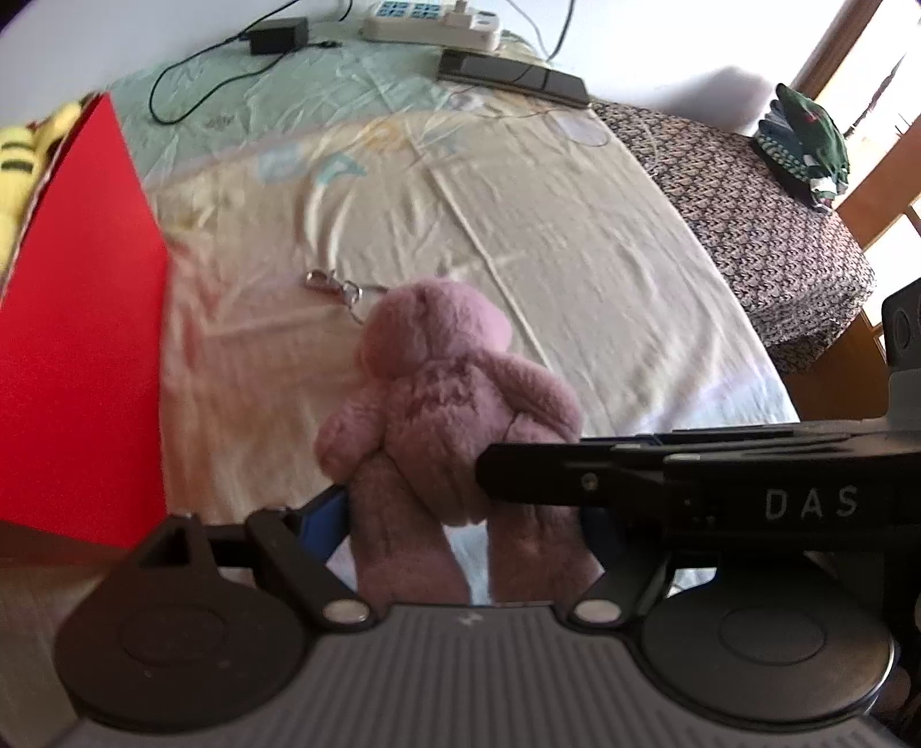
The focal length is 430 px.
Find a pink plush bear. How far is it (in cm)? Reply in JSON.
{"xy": [437, 392], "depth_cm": 14.5}
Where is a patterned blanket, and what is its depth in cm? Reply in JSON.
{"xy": [748, 190], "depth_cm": 64.8}
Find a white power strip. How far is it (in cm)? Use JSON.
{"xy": [432, 25], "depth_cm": 36.8}
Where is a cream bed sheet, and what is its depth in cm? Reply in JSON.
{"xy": [575, 259], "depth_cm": 27.8}
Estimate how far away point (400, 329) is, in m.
0.157
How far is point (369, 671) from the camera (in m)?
0.046
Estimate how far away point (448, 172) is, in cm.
29.2
